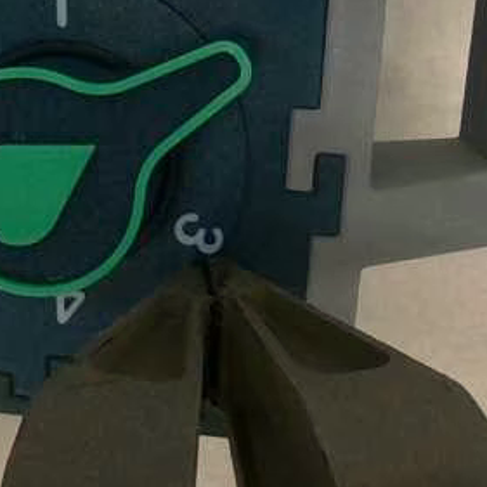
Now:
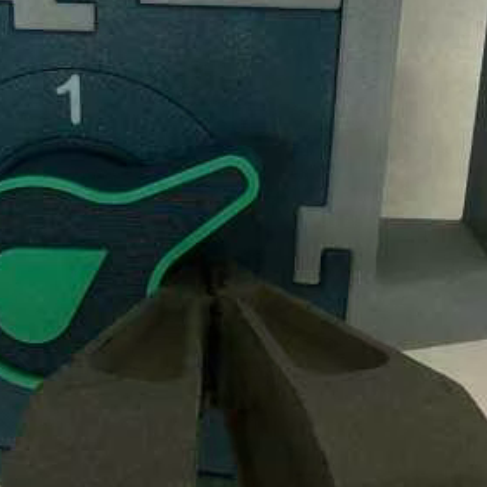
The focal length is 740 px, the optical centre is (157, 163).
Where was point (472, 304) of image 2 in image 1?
[469, 209]
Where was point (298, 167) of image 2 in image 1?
[291, 66]
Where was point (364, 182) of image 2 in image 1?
[359, 84]
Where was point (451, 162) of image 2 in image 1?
[447, 98]
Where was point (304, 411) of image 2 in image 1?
on the gripper
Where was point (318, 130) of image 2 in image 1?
[310, 29]
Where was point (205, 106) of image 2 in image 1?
[195, 5]
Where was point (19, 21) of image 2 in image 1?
out of view
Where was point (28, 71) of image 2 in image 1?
out of view
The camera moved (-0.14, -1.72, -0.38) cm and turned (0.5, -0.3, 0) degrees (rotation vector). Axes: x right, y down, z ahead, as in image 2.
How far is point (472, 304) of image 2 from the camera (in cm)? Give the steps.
Same point in image 1: (469, 209)
Lens distortion: small
Without the rotation = (469, 209) rotated by (-0.5, 0.3, 0) degrees = (474, 216)
Disparity in y = 216 - 304 = -88 px
Pixels from centre = 216 - 163 = 53 px
Depth = (focal length × move down - pixels from centre × move ahead) / disparity = (740 × (-1.72) - 53 × (-0.38)) / (-88) = (-1272.8 - (-20.14)) / (-88) = -1252.66 / (-88) = 14.2 cm
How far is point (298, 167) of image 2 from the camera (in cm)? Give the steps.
Same point in image 1: (291, 66)
Lens distortion: small
Without the rotation = (291, 66) rotated by (-0.5, 0.3, 0) degrees = (295, 72)
Disparity in y = 72 - 167 = -95 px
Pixels from centre = 72 - 163 = -91 px
Depth = (focal length × move down - pixels from centre × move ahead) / disparity = (740 × (-1.72) - (-91) × (-0.38)) / (-95) = (-1272.8 - 34.58) / (-95) = -1307.38 / (-95) = 13.8 cm
